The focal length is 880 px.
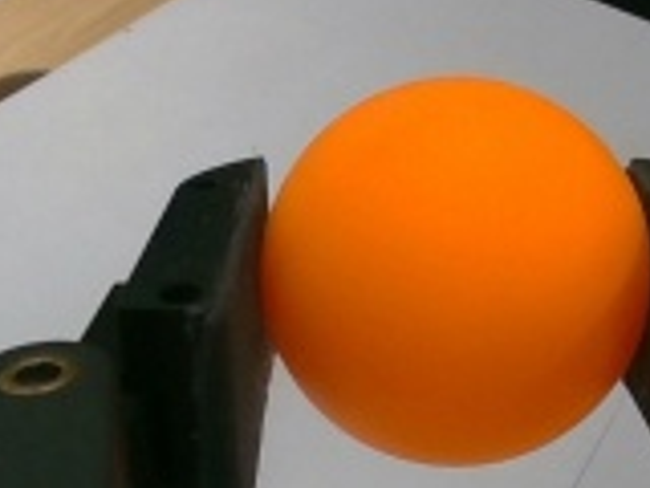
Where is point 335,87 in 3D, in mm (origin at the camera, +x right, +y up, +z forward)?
(6, 76, 442)

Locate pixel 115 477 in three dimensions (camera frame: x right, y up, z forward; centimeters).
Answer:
(-1.5, -1.7, 6.5)

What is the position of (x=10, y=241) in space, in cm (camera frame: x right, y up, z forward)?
(-12.2, 0.0, 35.5)

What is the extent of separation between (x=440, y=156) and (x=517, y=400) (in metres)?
0.027

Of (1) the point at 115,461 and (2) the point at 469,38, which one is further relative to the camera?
(2) the point at 469,38

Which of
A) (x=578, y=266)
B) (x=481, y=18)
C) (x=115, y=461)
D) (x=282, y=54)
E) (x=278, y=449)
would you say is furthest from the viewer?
(x=481, y=18)

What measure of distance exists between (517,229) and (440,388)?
0.018 m

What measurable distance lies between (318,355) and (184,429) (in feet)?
0.067

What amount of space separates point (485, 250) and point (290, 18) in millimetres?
417

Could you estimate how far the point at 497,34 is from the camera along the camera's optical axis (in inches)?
19.15

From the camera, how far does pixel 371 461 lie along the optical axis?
28.8 centimetres

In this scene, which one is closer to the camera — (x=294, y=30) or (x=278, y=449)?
(x=278, y=449)

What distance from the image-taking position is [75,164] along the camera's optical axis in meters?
0.390

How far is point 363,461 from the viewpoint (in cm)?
28.8

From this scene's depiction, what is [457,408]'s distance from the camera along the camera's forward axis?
0.305 feet

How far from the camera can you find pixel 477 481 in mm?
285

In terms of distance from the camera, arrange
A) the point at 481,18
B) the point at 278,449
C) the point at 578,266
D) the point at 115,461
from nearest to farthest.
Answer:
the point at 115,461 < the point at 578,266 < the point at 278,449 < the point at 481,18

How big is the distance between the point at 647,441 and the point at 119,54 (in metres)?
0.310

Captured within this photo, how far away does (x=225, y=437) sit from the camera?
8.4cm

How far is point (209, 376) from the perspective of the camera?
8.0 centimetres

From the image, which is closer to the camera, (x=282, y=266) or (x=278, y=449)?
(x=282, y=266)

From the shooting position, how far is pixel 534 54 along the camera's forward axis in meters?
0.475

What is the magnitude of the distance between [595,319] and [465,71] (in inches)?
15.09
